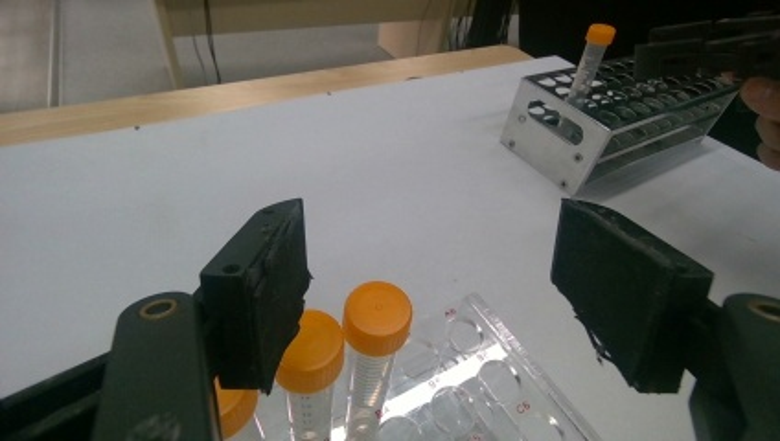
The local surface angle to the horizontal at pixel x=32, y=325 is 0°.
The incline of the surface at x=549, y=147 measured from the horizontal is 89°.
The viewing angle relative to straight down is 46°.
